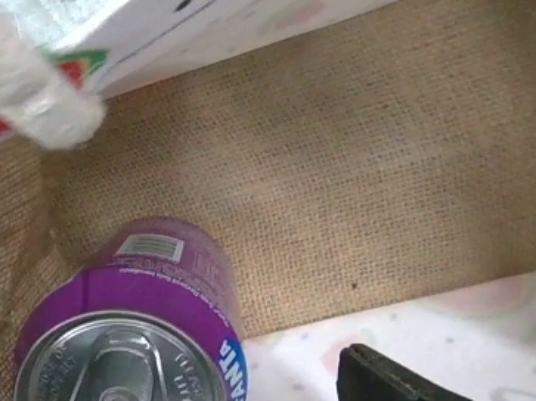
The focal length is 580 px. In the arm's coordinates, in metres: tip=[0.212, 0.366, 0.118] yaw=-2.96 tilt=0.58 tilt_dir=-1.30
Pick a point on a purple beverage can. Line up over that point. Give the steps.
Purple beverage can: at (133, 376)
Going straight down, the gripper lands at: (176, 345)
Offset right in the image ≈ -0.010 m
Offset up in the image ≈ -0.006 m
Image right, in the arm's axes = (cos(yaw), sin(yaw)) = (cos(-2.96), sin(-2.96)) = (-0.984, -0.181)
Image up, in the arm's axes = (-sin(yaw), cos(yaw)) = (0.181, -0.984)
Move = offset right · image right + offset up · image up = -0.010 · (-0.984, -0.181) + (-0.006) · (0.181, -0.984) = (0.009, 0.008) m
New position = tip + move = (0.212, 0.366) + (0.009, 0.008) = (0.221, 0.374) m
Length of the move = √(0.009² + 0.008²) = 0.012 m
Lined up before moving (within 0.02 m)? 0.012 < 0.02, so yes
